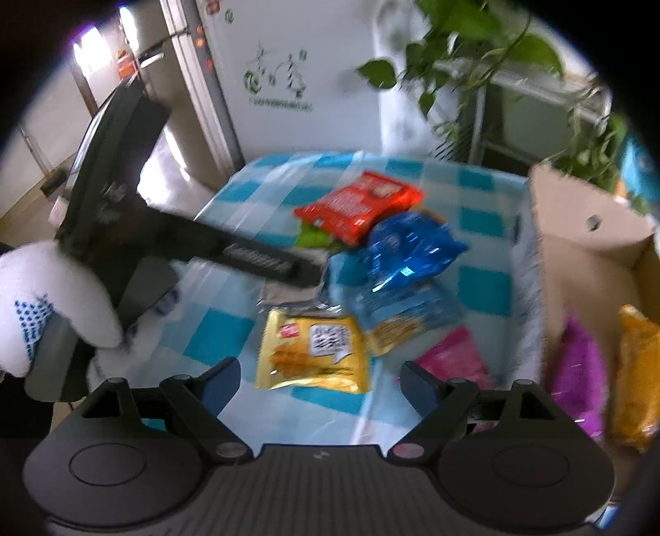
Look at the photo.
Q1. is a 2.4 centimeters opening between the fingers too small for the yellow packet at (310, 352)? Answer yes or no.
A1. Yes.

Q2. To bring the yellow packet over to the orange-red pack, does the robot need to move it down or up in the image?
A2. Up.

